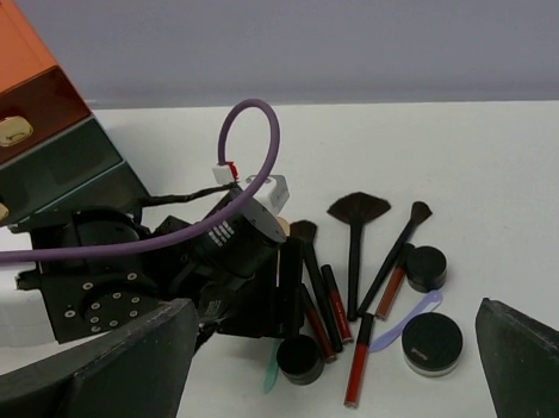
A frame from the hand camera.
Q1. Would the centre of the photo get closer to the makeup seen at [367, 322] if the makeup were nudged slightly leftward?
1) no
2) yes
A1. 2) yes

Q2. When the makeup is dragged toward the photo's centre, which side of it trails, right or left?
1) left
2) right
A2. 2) right

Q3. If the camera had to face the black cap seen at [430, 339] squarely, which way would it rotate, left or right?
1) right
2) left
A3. 1) right

